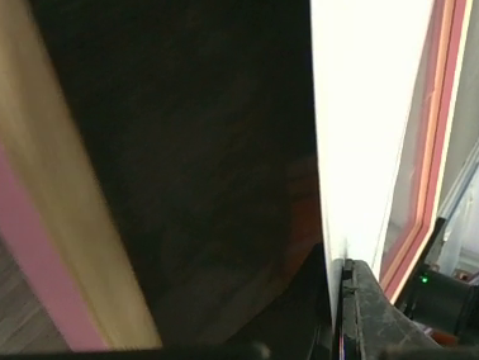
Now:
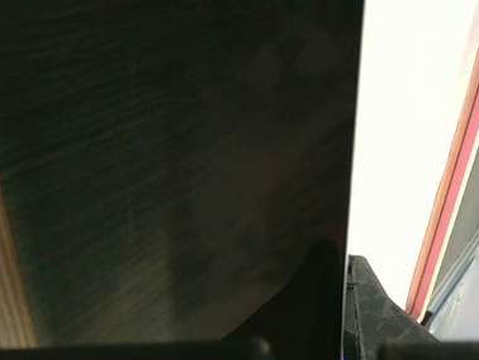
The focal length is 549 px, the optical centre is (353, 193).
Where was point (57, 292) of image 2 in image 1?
[158, 297]
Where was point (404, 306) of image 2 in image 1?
[418, 224]
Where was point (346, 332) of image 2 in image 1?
on the gripper
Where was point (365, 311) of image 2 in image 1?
on the gripper
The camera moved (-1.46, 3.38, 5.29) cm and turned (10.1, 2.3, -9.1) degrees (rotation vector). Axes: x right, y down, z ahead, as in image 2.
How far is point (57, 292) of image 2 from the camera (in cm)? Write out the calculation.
Same point in image 1: (158, 297)
Lens distortion: small
Without the rotation = (158, 297) rotated by (-10.1, -2.3, 9.1) degrees = (100, 367)
Parallax in y = 367 - 292 = 75 px
Pixels from centre = 367 - 193 = 174 px
Depth = (focal length · move down - pixels from centre · move ahead) / parallax = (549 · 3.38 - 174 · 5.29) / 75 = (1855.62 - 920.46) / 75 = 935.16 / 75 = 12.5 cm
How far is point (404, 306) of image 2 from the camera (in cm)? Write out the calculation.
Same point in image 1: (418, 224)
Lens distortion: small
Without the rotation = (418, 224) rotated by (-10.1, -2.3, 9.1) degrees = (384, 331)
Parallax in y = 331 - 306 = 25 px
Pixels from centre = 331 - 193 = 138 px
Depth = (focal length · move down - pixels from centre · move ahead) / parallax = (549 · 3.38 - 138 · 5.29) / 25 = (1855.62 - 730.02) / 25 = 1125.6 / 25 = 45.0 cm
